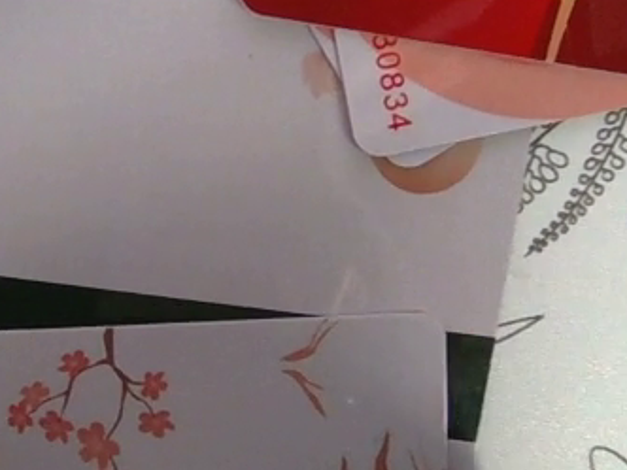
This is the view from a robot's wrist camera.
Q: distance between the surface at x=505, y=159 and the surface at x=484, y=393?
approx. 2.7 cm
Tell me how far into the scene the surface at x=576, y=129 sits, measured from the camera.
approx. 9.8 cm
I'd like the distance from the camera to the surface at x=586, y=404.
approx. 10.1 cm
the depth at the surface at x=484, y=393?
approx. 9.9 cm
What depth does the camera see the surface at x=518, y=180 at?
approx. 9.7 cm
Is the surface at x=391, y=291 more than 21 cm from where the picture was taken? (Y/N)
N
